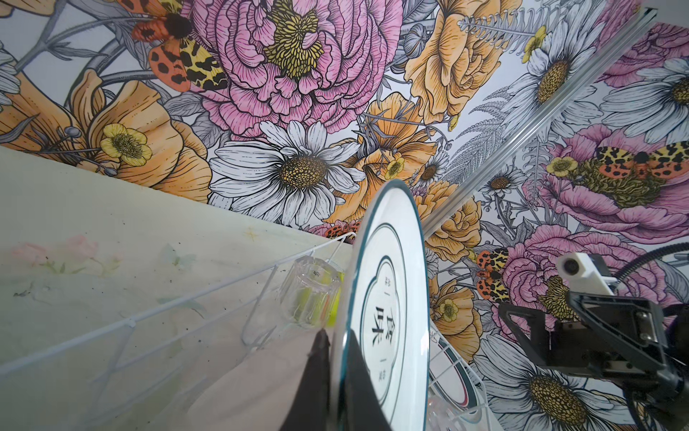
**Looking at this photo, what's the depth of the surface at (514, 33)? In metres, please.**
0.528m, roughly.

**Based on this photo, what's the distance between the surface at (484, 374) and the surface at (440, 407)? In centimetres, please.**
Estimated: 32.9cm.

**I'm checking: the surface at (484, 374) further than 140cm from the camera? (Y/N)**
N

